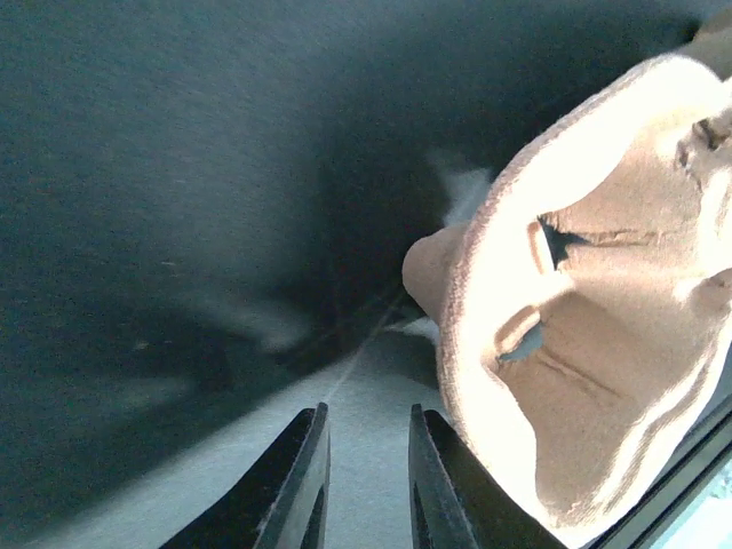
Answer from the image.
greater camera distance (the spot at pixel column 516, row 475, the spot at pixel column 635, row 208) - The spot at pixel column 635, row 208.
sensor-to-spot at pixel column 190, row 486 distance - 10.0 cm.
lens-to-spot at pixel column 711, row 152 distance - 11.1 cm.
